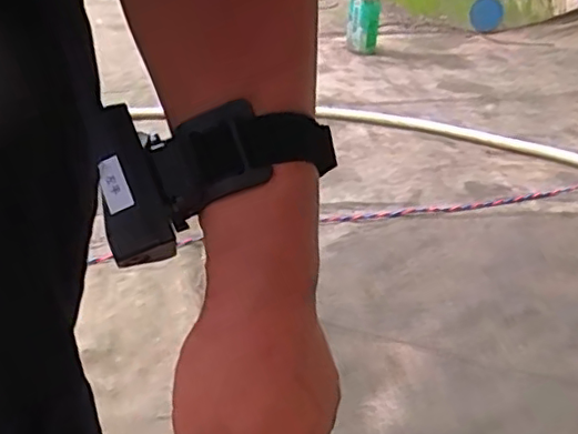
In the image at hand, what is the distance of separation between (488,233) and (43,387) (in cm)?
73.3

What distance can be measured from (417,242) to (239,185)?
0.67 m

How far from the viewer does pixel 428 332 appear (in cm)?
71.9

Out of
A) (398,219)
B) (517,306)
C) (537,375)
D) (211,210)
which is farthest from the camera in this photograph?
(398,219)

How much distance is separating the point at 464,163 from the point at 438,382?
0.67 meters

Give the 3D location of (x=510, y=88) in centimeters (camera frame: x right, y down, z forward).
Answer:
(59.1, -33.4, 170.7)

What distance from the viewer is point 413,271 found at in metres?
0.85

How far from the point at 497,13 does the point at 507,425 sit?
2312mm

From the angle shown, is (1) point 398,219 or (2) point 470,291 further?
(1) point 398,219

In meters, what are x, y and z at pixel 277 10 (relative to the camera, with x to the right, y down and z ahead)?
(-0.004, -0.085, 0.282)

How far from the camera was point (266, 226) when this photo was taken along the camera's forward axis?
28.2 cm

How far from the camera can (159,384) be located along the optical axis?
670mm

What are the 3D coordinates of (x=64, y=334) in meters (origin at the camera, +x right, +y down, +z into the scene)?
(-0.141, 0.076, 0.400)

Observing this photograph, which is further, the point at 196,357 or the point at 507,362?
the point at 507,362

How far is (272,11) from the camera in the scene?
0.28 m

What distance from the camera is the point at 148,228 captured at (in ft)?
0.97

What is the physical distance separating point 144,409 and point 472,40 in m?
1.95

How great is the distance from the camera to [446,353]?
0.68 m

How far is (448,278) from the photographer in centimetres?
82.5

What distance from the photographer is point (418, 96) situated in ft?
5.42

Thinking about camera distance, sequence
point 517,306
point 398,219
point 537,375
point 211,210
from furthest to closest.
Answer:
point 398,219, point 517,306, point 537,375, point 211,210

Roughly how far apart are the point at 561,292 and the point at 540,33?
1730mm
